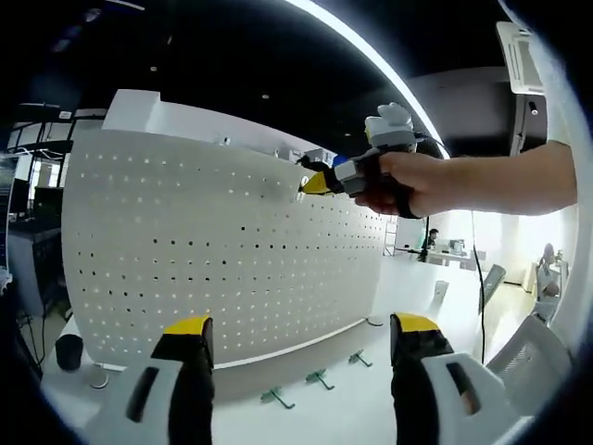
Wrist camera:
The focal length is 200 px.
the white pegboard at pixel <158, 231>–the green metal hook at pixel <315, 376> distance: 34.3 centimetres
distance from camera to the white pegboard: 20.8 centimetres
